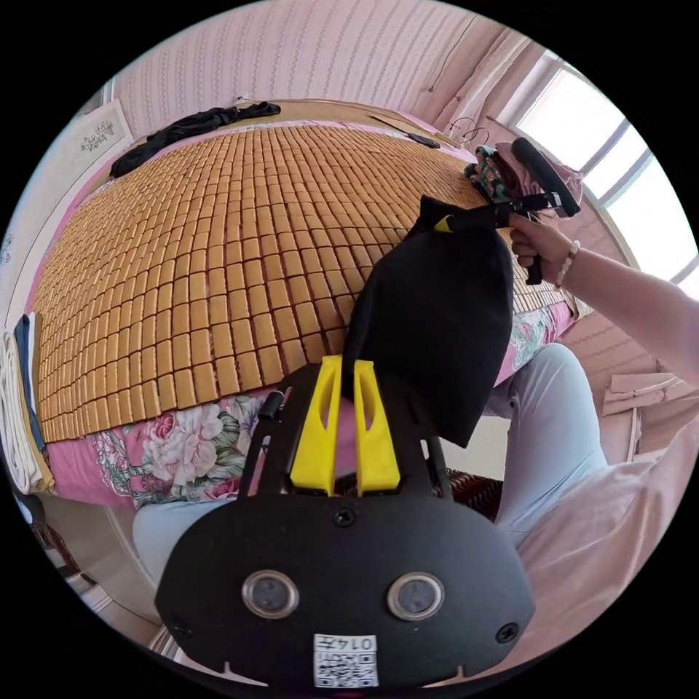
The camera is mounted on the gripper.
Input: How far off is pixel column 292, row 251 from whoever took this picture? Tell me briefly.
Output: Depth: 0.25 meters.
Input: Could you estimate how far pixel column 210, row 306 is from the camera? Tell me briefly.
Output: It's 0.21 meters away.
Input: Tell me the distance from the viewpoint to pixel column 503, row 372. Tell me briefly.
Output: The camera is 0.31 meters from pixel column 503, row 372.
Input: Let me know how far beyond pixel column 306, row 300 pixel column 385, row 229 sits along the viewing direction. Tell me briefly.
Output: That's about 0.07 meters.
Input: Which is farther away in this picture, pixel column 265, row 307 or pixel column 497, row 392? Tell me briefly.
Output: Pixel column 497, row 392 sits farther back.
